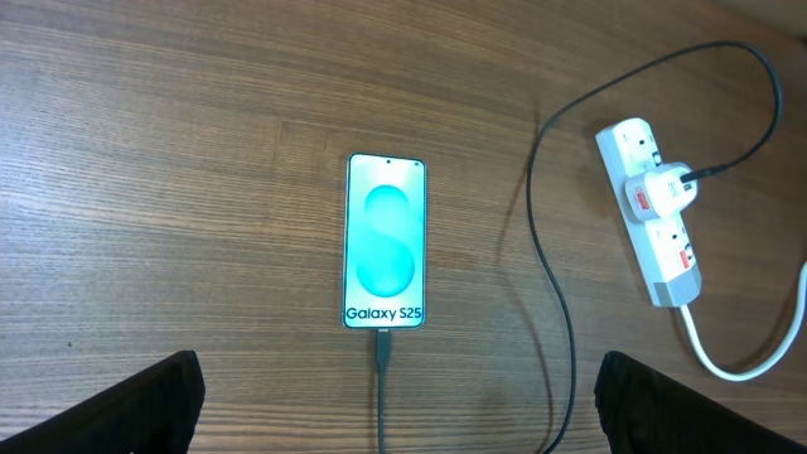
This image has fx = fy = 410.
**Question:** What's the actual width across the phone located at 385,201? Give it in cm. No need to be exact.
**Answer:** About 7 cm

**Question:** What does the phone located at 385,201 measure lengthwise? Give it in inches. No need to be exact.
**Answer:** About 6 in

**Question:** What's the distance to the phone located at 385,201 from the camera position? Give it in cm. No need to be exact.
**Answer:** About 35 cm

